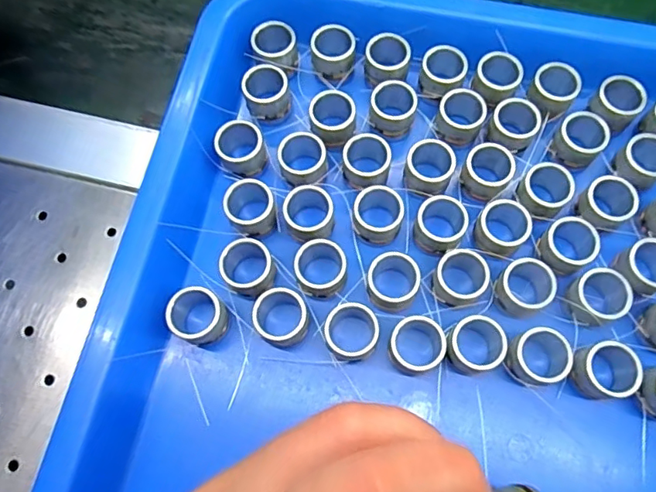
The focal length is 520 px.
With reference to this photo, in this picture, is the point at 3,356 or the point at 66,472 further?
the point at 3,356

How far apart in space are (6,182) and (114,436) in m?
0.157

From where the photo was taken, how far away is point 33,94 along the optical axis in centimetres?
32.1

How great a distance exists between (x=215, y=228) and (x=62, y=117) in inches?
4.45

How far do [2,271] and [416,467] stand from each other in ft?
0.825

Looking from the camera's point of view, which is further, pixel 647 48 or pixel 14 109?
pixel 14 109

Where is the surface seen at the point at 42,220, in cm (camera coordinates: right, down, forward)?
(-15.2, -1.3, 28.6)

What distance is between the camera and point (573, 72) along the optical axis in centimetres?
27.7

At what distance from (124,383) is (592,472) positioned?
21.6 cm

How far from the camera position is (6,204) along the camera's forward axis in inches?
11.40

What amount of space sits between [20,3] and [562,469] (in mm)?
415

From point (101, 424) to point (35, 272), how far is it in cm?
9.7

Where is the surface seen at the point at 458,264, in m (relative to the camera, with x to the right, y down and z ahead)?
(0.066, 0.010, 0.261)

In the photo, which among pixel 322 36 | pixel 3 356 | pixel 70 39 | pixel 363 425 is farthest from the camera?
pixel 70 39

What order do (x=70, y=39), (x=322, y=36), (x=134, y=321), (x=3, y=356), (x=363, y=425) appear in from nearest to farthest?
1. (x=363, y=425)
2. (x=134, y=321)
3. (x=3, y=356)
4. (x=322, y=36)
5. (x=70, y=39)

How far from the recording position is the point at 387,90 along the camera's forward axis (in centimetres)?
28.6

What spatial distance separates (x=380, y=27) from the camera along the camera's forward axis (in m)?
0.293

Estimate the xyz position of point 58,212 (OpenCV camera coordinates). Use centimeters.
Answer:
(-14.5, -1.8, 28.9)

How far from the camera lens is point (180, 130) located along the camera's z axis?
264mm

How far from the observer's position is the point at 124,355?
23.5 centimetres

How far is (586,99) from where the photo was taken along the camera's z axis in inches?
11.01

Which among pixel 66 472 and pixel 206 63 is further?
pixel 206 63

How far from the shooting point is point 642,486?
9.01 inches
